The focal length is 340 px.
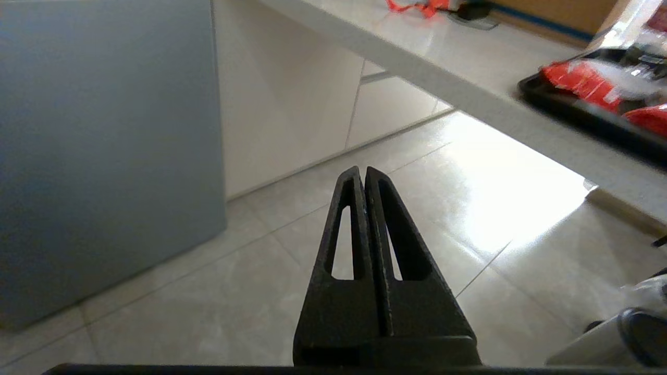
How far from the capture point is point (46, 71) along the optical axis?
0.639m

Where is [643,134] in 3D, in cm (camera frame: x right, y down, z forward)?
(32.5, -5.7, 35.1)

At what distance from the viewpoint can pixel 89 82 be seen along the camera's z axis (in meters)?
0.698

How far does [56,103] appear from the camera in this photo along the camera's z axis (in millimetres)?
669

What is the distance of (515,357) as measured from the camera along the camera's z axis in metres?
1.155

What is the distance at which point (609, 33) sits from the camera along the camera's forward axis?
26.15 inches

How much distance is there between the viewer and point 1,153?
655 millimetres

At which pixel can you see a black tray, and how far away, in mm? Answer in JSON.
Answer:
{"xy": [553, 101], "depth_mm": 404}

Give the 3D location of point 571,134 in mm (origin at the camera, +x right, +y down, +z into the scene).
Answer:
(276, -63, 390)

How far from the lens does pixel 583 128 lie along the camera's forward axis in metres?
0.393

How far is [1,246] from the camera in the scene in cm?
75.4
